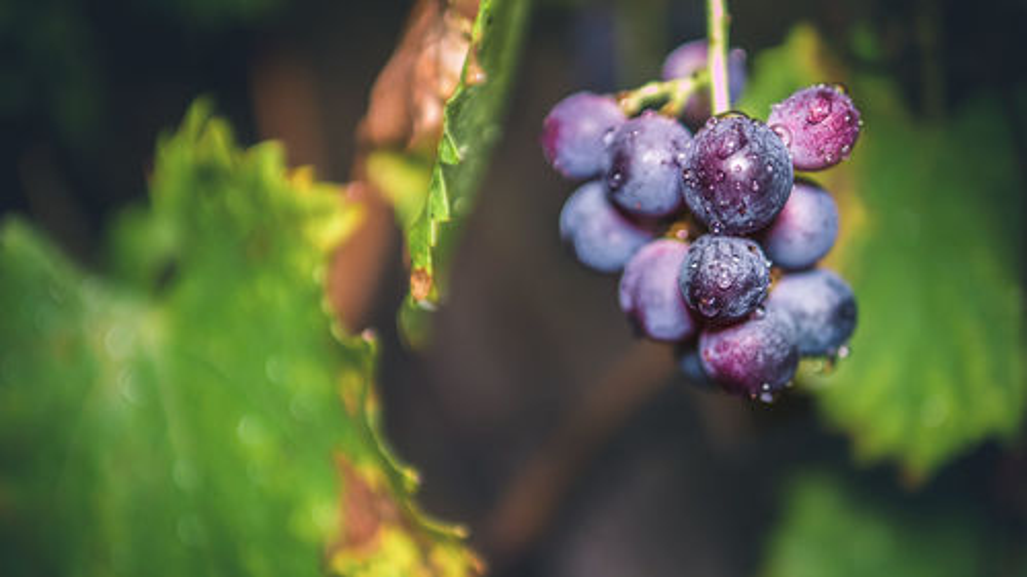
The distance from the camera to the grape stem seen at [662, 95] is 22.2 cm.
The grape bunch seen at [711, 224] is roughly 5.1 cm across.
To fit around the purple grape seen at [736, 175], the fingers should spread 1.6 cm.
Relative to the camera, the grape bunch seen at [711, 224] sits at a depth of 19.7 cm.
